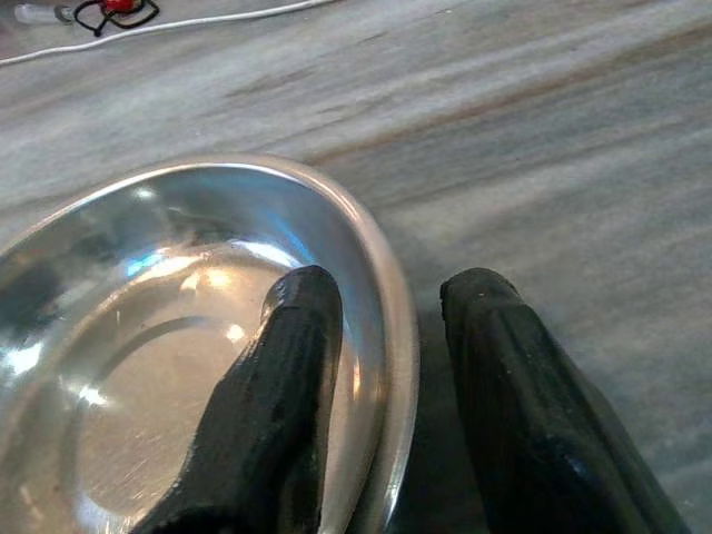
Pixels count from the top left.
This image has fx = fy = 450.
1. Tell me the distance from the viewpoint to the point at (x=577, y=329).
3.6 inches.
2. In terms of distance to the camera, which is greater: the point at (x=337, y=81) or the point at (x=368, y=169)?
The point at (x=337, y=81).
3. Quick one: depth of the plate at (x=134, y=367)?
5.8 inches.
